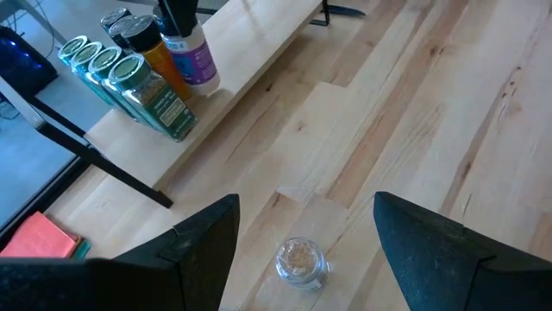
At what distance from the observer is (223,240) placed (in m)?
0.09

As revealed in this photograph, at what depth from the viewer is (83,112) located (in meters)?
2.15

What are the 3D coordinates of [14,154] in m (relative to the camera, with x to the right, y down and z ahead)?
(-2.009, -0.028, 2.104)

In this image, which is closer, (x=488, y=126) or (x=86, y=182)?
(x=488, y=126)

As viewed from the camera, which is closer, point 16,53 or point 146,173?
point 146,173

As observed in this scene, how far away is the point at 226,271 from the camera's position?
9.1cm

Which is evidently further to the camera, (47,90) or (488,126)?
(47,90)

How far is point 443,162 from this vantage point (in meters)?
0.30

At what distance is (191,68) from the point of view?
346mm

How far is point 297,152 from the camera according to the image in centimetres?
36.1

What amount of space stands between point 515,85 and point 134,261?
42.2 centimetres

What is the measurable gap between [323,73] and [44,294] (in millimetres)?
427

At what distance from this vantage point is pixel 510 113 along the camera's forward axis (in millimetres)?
307

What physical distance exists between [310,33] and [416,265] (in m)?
0.48

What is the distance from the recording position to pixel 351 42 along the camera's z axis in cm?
44.6

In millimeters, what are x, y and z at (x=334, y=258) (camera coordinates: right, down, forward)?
(56, 101, 279)

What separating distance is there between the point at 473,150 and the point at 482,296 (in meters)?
0.30

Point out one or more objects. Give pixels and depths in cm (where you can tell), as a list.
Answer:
- shelf (246, 47): 44.3 cm
- small clear jar (301, 260)
